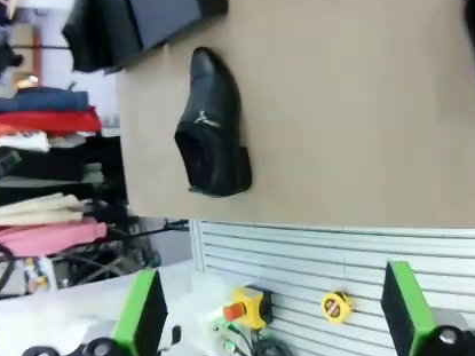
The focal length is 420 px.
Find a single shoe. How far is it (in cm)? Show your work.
Position in the image: (212, 120)
Edge pixels: (176, 127), (240, 117)
Size in the image = √((240 - 176)² + (127 - 117)²) = 65 px
Actual size ≈ 10.8 cm
Depth = focal length × actual size / size in the image = 420 × 10.8 / 65 = 69.8 cm
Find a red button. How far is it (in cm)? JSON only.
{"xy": [237, 309], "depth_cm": 86.6}
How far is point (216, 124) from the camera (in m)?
0.66
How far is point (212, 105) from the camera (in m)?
0.67
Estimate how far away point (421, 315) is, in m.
0.11
